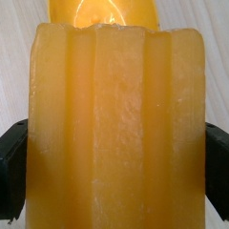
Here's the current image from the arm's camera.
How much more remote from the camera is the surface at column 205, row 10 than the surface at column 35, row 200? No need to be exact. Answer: Relative to the surface at column 35, row 200, the surface at column 205, row 10 is further back by 15 cm.
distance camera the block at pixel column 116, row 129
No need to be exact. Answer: The scene depth at the block at pixel column 116, row 129 is 7 cm.
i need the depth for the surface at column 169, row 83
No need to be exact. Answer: The scene depth at the surface at column 169, row 83 is 8 cm.
